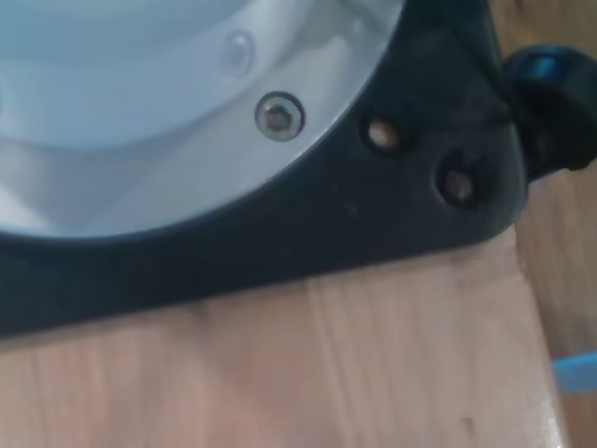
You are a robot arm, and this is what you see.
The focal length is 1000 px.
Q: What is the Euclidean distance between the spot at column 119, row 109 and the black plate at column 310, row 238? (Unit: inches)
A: 2.6
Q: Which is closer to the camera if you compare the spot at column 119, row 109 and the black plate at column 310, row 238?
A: spot at column 119, row 109
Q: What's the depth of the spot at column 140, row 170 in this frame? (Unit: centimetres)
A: 15.3
